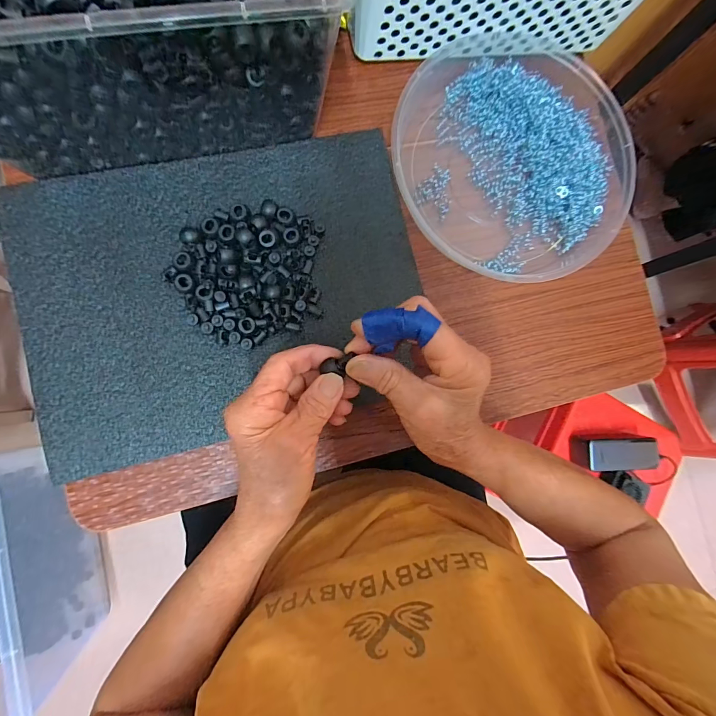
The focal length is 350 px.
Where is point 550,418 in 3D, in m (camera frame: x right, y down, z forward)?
(0.374, 0.117, 0.683)

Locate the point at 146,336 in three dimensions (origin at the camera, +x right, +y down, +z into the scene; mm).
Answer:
(-178, -18, 298)

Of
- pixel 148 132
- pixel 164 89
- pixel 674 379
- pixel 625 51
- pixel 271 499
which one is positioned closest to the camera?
pixel 271 499

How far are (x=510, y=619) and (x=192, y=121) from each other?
0.41 metres

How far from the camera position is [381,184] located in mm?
333

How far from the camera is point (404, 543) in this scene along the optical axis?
28.8 cm

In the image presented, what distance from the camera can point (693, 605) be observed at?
8.56 inches

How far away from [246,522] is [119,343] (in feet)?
0.62

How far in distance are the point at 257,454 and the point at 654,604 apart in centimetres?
26.7

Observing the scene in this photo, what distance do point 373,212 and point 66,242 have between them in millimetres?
265

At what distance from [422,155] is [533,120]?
0.371 feet

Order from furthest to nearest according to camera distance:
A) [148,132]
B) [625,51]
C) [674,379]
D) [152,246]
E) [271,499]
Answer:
[674,379], [625,51], [152,246], [148,132], [271,499]

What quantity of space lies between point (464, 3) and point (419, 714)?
1.620 feet

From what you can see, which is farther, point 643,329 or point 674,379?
point 674,379

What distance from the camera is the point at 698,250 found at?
84.3 cm

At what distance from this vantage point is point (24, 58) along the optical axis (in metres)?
0.20

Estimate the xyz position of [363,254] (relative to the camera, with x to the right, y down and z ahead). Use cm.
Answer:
(0.5, -9.7, 33.1)

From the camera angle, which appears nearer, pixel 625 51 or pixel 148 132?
pixel 148 132

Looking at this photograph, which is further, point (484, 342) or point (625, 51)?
point (625, 51)

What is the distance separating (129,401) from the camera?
0.29m

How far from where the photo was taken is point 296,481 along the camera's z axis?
215 mm

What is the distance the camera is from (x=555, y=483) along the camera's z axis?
10.87 inches

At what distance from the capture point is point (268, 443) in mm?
209
